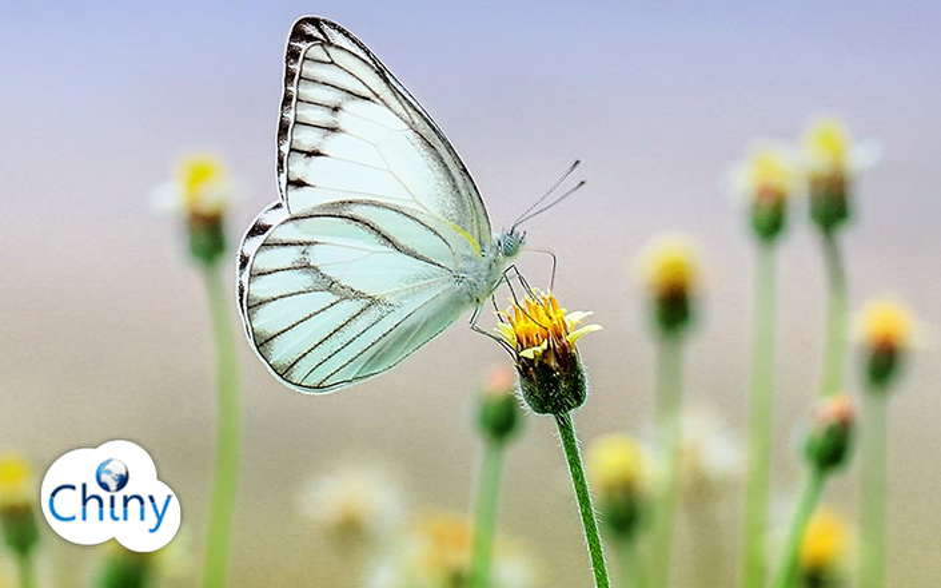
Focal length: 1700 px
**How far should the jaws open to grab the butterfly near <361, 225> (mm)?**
30 mm.

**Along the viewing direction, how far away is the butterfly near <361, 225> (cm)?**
18.7 cm.

